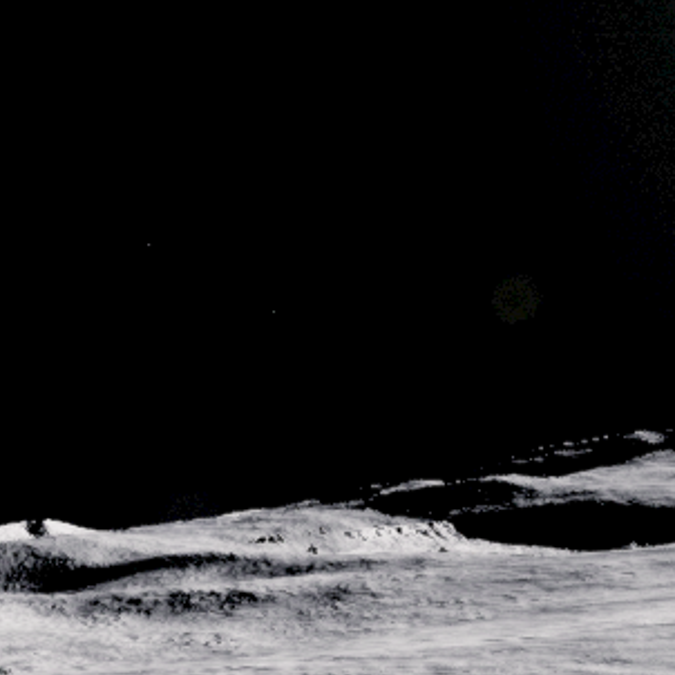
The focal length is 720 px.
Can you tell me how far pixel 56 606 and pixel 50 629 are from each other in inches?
543

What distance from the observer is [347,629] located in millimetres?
40834

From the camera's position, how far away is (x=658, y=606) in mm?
23880

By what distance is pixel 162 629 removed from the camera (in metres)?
49.4

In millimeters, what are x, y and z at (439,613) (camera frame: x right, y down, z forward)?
(6341, 17493, 42391)

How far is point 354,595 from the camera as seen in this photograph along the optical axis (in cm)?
5636

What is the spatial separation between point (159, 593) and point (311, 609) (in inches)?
810

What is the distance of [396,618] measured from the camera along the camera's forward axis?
1687 inches

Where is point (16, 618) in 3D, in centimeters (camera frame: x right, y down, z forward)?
(-2556, 2317, 5691)

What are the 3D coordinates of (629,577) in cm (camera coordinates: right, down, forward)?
(2137, 1808, 4967)

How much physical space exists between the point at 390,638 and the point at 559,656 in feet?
71.3

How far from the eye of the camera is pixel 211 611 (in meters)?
56.3

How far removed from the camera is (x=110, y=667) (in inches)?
1130

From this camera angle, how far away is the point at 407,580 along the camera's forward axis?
203 ft

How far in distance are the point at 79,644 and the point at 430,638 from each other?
2480 cm

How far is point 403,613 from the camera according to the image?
146 ft

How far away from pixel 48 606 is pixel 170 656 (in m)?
33.1

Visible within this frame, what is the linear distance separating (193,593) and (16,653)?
3039 centimetres
